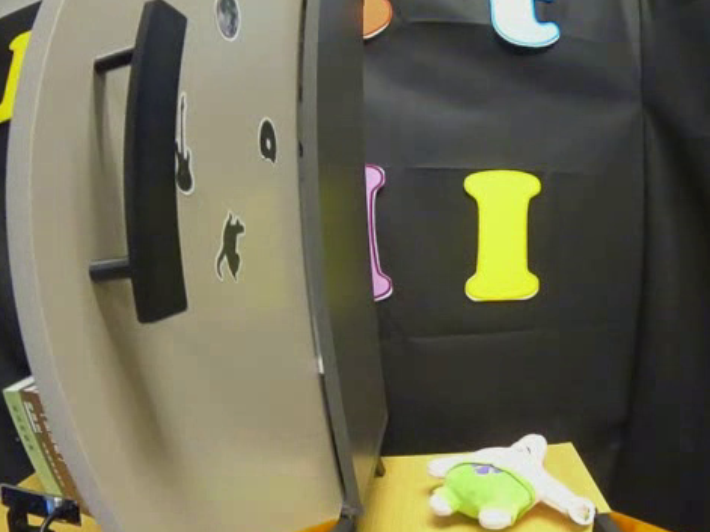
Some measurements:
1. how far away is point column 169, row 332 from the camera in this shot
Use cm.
21.8
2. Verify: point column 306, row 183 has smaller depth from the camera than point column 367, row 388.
Yes
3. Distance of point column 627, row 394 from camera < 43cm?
No
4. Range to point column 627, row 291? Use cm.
93.7
